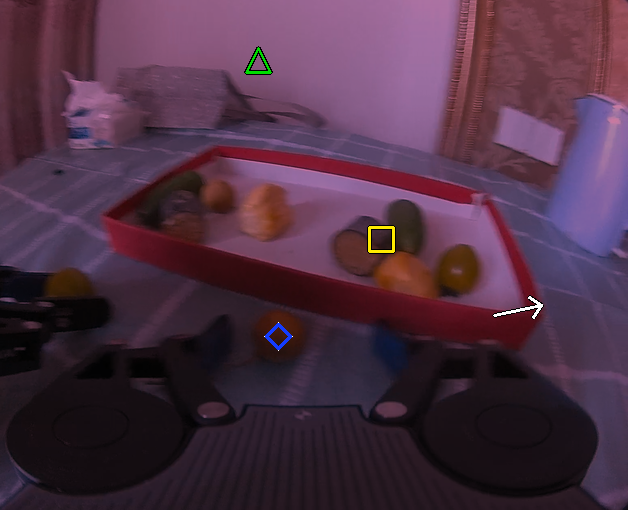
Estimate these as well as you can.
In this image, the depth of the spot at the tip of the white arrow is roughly 15.3 centimeters.
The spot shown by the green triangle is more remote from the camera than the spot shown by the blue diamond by 55.1 centimeters.
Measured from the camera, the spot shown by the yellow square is 20.6 centimeters away.
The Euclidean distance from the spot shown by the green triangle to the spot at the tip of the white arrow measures 83.8 centimeters.
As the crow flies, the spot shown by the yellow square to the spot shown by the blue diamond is 10.1 centimeters.
